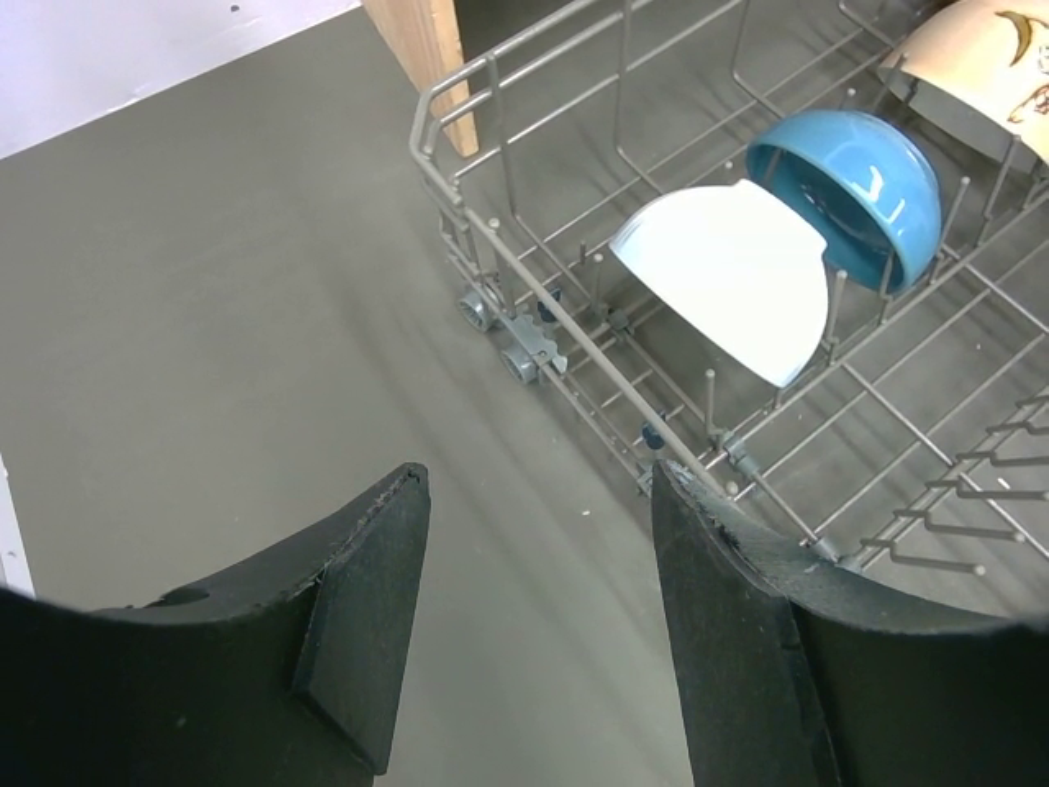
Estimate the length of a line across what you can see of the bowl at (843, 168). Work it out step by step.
True size: about 10.4 cm
Opposite edges: (793, 117), (927, 266)
Apparent size = sqrt((927 - 793)^2 + (266 - 117)^2) = 200 px
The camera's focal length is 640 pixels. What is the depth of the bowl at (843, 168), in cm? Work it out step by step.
Distance from the camera = focal length * true size / apparent size = 640 * 10.4 / 200 = 33.3 cm
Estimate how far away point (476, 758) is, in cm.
34.2
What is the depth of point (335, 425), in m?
0.41
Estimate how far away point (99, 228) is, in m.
0.48
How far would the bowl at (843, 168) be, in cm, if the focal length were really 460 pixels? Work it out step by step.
Distance from the camera = focal length * true size / apparent size = 460 * 10.4 / 200 = 23.9 cm
